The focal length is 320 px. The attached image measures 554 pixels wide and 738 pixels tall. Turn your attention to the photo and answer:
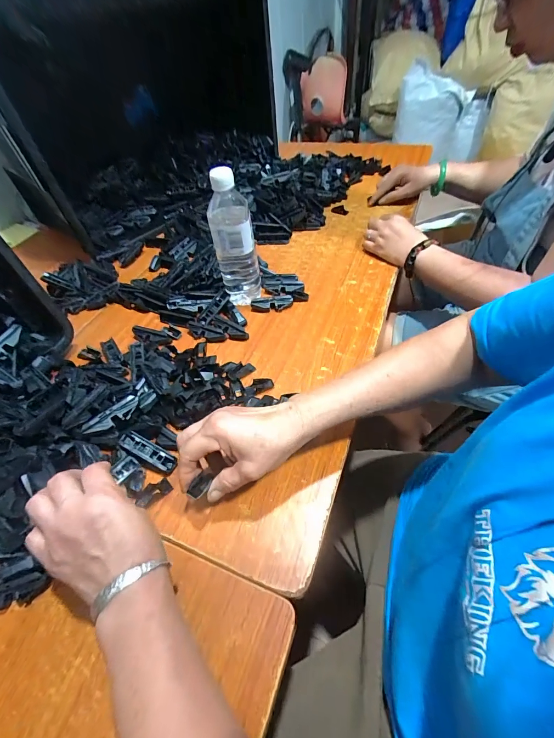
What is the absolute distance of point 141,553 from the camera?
0.27 m

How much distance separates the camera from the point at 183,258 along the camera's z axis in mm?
695

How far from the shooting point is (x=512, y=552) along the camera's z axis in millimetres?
200

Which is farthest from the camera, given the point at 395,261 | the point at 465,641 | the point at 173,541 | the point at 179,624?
the point at 395,261

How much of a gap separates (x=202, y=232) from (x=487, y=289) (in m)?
0.57

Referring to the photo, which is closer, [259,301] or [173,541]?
[173,541]

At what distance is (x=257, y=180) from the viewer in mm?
800

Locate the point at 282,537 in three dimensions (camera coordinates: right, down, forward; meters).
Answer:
(0.006, 0.177, 0.338)

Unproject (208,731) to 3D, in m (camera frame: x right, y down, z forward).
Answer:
(-0.041, 0.217, 0.192)

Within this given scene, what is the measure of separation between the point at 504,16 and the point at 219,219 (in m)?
0.48

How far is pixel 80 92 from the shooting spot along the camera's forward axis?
3.056ft

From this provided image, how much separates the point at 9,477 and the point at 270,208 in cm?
68.2

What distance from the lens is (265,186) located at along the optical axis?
0.76 m

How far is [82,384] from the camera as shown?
0.45 metres

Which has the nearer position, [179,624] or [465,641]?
[465,641]

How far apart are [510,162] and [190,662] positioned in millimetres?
1050

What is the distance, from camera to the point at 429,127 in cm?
209.3

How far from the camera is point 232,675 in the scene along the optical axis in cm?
27.5

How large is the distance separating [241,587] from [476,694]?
0.665 feet

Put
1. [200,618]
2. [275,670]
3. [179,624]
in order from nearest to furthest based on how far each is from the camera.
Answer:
[179,624], [275,670], [200,618]

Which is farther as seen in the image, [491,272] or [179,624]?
[491,272]

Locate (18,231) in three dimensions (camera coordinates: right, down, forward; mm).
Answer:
(-713, -381, 888)

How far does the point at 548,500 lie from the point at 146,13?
1.19 m
